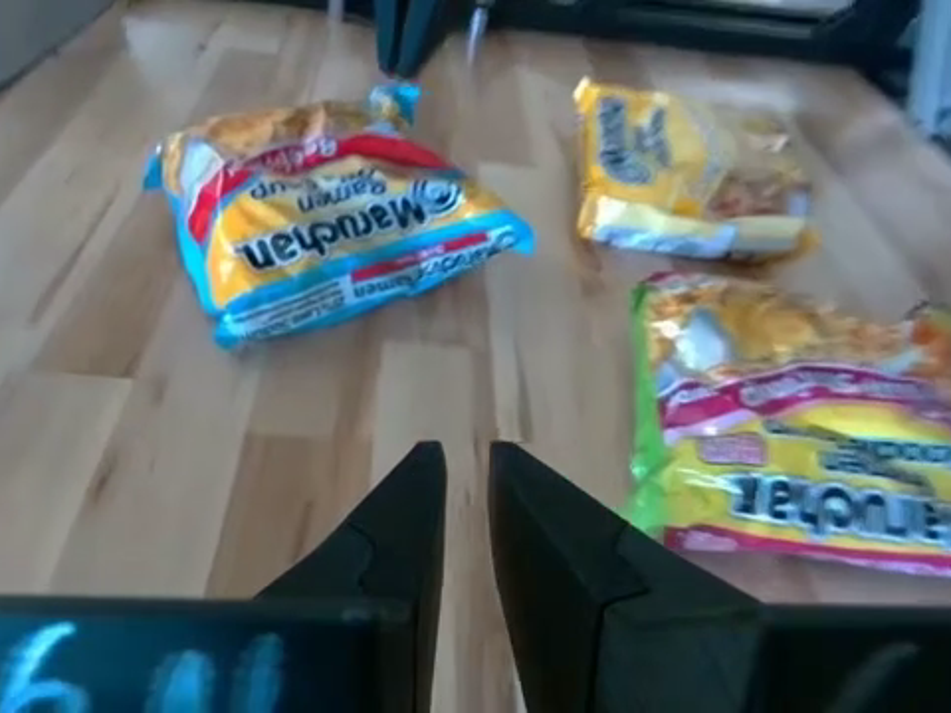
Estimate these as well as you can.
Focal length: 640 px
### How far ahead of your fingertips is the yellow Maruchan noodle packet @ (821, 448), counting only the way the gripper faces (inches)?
3.2

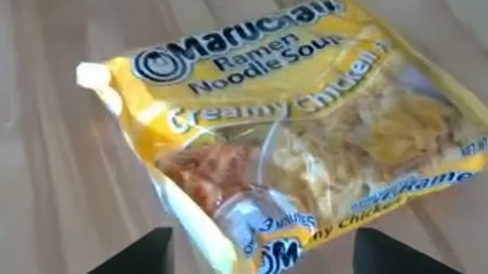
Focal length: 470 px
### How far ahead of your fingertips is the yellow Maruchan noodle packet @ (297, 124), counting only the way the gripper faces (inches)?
2.4

